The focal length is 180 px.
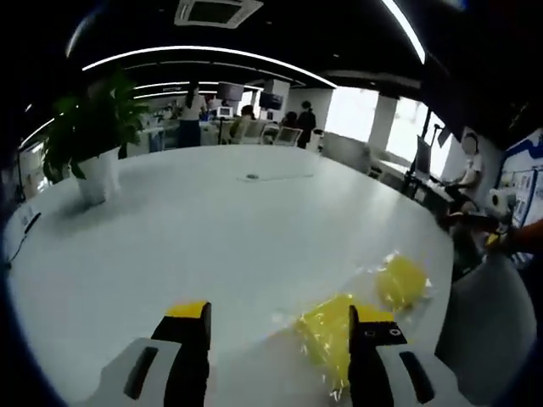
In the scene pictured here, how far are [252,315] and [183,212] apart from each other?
244mm

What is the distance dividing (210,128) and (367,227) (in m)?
3.004

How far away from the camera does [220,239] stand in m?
0.273

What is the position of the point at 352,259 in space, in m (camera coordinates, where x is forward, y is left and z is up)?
(0.284, -0.122, -0.068)

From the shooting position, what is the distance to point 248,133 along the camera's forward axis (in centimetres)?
233.5

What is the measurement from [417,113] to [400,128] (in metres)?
0.699

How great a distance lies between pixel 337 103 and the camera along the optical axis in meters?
4.343

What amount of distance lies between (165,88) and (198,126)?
4452 millimetres

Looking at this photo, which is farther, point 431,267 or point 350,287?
point 431,267

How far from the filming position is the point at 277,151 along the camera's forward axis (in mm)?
961

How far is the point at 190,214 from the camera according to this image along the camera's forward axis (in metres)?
0.315

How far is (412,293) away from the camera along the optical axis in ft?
0.599

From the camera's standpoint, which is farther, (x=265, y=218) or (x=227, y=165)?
(x=227, y=165)

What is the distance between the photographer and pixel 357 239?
0.340 meters

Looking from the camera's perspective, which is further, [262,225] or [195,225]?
[262,225]

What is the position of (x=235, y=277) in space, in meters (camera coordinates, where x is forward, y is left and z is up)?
(0.217, 0.059, -0.074)

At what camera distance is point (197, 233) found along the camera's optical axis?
0.897 ft

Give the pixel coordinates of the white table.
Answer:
(170,245)

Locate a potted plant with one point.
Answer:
(89, 144)
